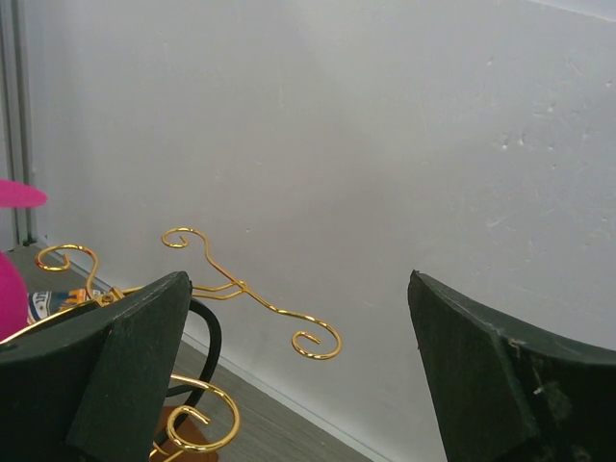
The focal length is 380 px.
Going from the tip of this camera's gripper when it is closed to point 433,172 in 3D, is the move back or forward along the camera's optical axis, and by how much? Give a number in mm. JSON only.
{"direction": "forward", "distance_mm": 264}

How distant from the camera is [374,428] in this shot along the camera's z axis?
0.557m

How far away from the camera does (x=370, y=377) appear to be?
53.2 centimetres

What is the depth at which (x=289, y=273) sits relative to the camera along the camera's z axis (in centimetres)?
53.7

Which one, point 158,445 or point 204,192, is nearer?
point 158,445

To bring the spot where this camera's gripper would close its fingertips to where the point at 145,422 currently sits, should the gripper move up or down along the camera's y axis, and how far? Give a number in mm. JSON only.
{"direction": "down", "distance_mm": 37}

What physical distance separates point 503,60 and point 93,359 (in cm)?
41.0

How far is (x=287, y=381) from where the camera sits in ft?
1.975

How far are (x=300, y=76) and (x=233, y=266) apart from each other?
288 millimetres

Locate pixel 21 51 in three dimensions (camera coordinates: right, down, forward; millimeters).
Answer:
(-459, -300, 611)

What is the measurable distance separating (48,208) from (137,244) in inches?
9.22

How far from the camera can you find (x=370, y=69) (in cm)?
41.0

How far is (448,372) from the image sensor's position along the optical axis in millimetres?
109

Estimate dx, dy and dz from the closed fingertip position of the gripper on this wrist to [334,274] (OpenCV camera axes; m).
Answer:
(0.044, 0.035, 0.357)

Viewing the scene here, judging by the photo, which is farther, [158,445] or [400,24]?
[158,445]

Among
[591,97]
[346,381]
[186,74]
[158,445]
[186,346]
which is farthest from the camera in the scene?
[186,346]

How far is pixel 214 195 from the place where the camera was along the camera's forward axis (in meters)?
0.551

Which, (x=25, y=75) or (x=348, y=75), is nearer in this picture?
(x=348, y=75)

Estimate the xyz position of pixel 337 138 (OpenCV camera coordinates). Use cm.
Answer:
(4.1, -11.5, 44.8)

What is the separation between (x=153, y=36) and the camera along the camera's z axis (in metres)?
0.511

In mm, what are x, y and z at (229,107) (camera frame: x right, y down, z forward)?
(-97, -169, 497)

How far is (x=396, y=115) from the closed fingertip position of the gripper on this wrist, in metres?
0.320

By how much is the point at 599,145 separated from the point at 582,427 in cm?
38.0

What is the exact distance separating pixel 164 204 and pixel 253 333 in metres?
0.249

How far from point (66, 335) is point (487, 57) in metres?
0.408

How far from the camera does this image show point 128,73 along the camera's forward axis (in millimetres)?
548

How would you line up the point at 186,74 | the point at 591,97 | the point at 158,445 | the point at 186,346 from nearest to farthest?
the point at 591,97, the point at 158,445, the point at 186,74, the point at 186,346
